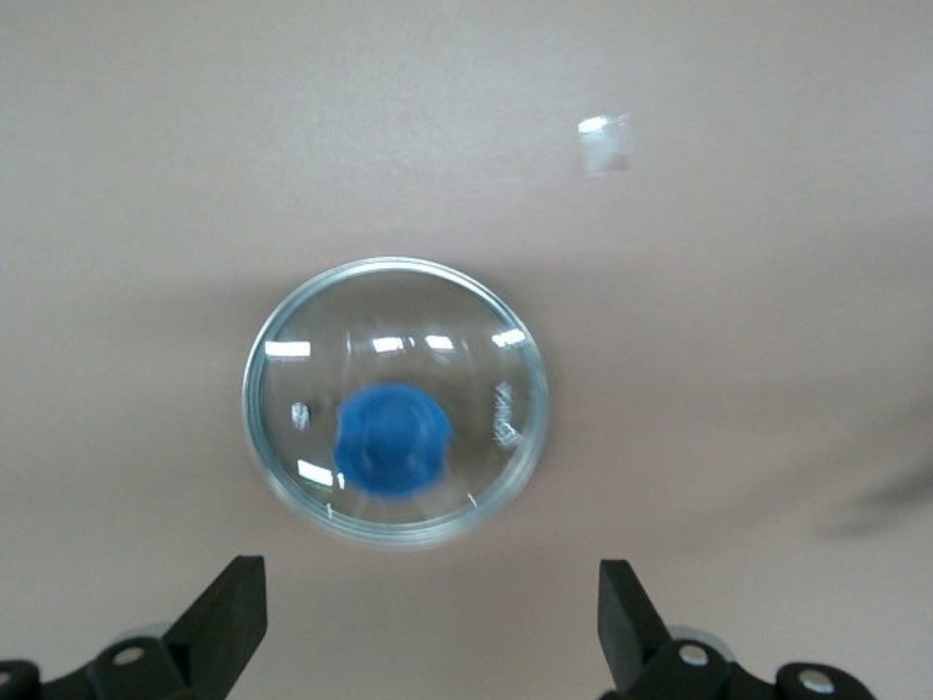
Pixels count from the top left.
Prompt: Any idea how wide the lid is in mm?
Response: About 174mm across.

